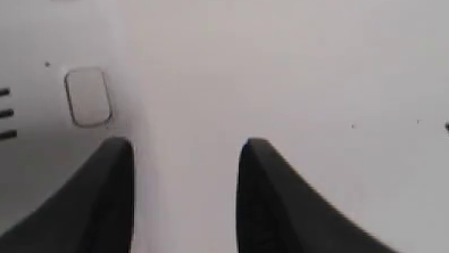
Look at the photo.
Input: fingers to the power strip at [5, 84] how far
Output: around 0.076 m
